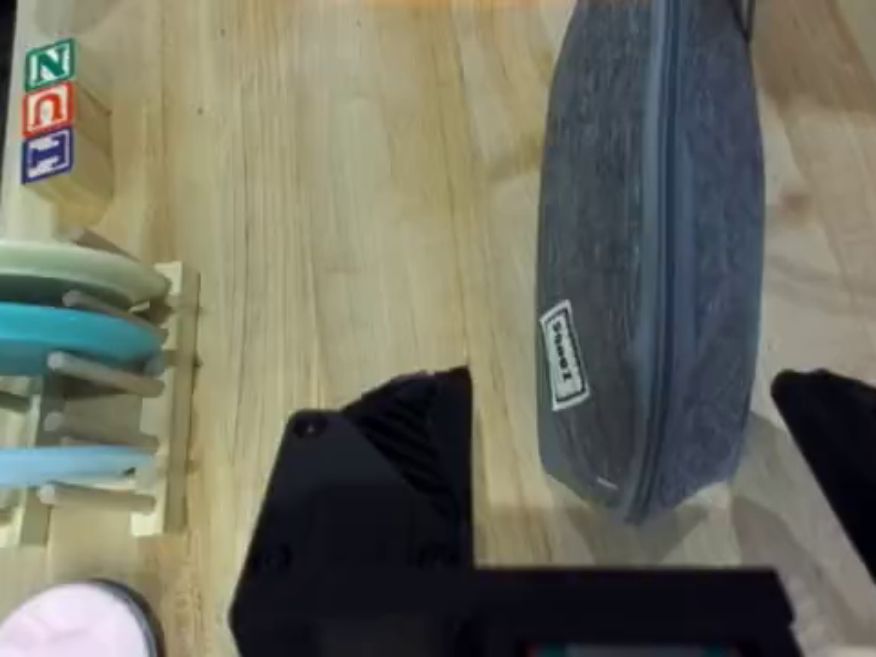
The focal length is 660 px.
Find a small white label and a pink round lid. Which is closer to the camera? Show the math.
Small white label: pixel (564, 362), depth ≈ 23.2 cm
Pink round lid: pixel (83, 621), depth ≈ 27.2 cm
Depths: 23.2 < 27.2
Closer to the camera: small white label
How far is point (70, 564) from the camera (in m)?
0.29
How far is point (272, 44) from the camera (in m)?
0.37
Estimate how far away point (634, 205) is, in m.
0.20
